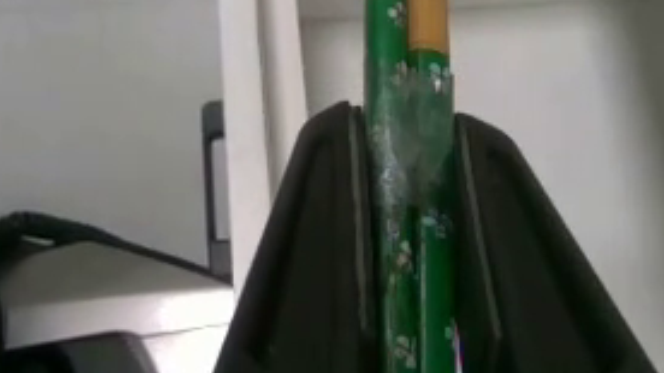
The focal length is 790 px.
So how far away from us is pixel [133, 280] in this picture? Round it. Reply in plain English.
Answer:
From the lens, pixel [133, 280] is about 0.66 meters away.
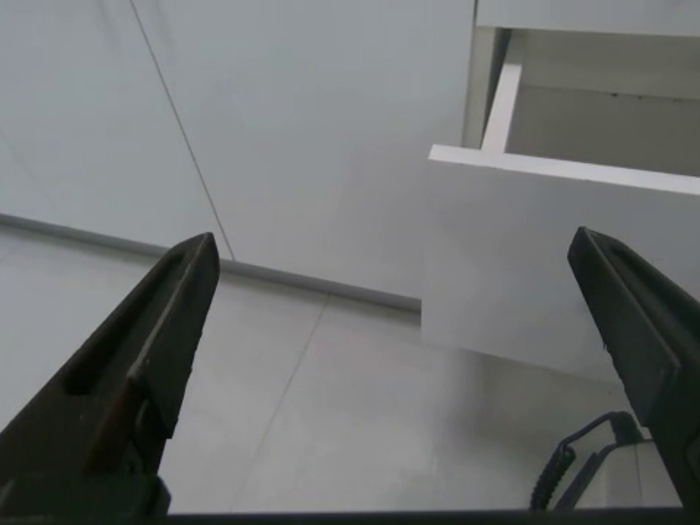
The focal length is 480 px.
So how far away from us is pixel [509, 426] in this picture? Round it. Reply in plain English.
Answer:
From the lens, pixel [509, 426] is about 0.71 meters away.
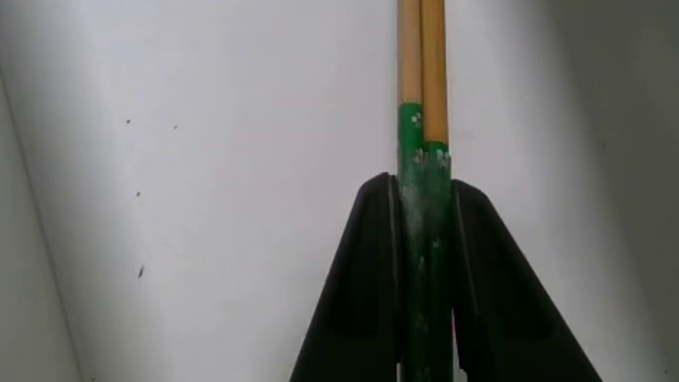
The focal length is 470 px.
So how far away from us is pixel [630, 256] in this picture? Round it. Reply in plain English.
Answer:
From the lens, pixel [630, 256] is about 0.20 meters away.
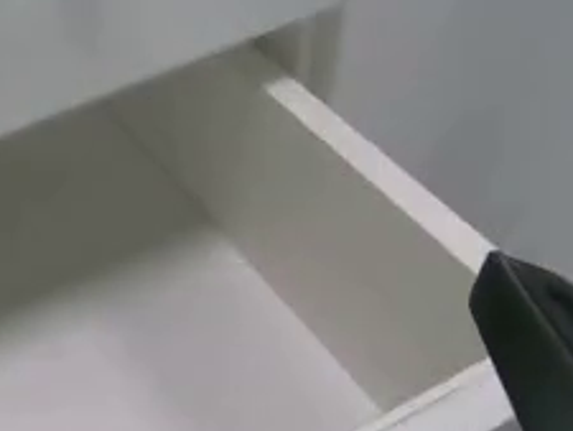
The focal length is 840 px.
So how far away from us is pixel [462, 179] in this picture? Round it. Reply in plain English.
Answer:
From the lens, pixel [462, 179] is about 0.62 meters away.
